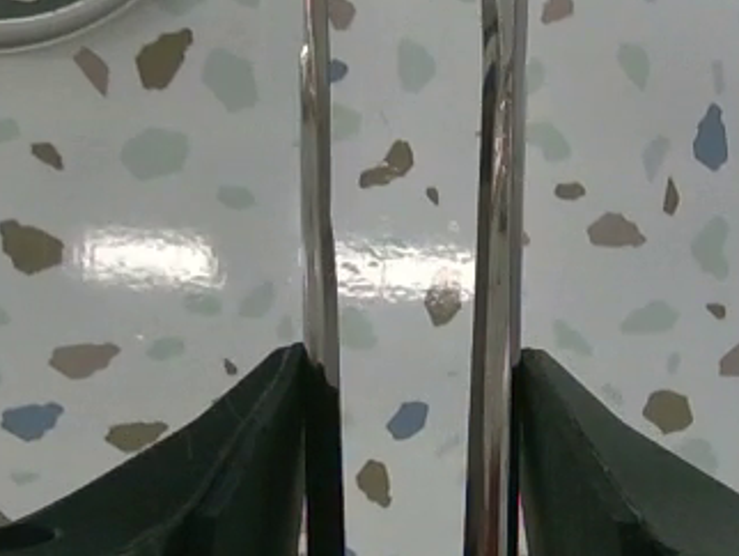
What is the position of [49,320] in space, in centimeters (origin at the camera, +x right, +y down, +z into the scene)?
(-9.7, 1.3, 28.1)

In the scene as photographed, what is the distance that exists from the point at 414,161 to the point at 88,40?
10.1 cm

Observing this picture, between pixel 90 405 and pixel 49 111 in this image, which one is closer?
pixel 49 111

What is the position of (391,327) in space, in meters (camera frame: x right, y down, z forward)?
(0.007, 0.016, 0.298)

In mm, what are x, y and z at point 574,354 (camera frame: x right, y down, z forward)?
(71, 27, 311)

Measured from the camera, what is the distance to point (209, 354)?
0.292 m

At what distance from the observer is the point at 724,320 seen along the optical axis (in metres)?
0.316

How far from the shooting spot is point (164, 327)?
0.941ft

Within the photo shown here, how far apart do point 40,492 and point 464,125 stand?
180 millimetres

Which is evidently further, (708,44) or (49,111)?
(708,44)

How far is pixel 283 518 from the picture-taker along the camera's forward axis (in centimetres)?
11.7

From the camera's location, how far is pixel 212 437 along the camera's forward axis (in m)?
0.104

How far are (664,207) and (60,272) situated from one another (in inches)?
7.66

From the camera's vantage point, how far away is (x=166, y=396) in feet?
0.966

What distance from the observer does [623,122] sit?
287mm

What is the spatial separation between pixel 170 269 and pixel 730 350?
19.8 cm

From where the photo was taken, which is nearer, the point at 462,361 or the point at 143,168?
the point at 143,168

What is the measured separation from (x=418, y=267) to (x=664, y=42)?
10.6 cm

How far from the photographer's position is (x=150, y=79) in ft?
0.863

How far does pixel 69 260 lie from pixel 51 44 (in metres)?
0.064

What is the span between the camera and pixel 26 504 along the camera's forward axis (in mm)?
299
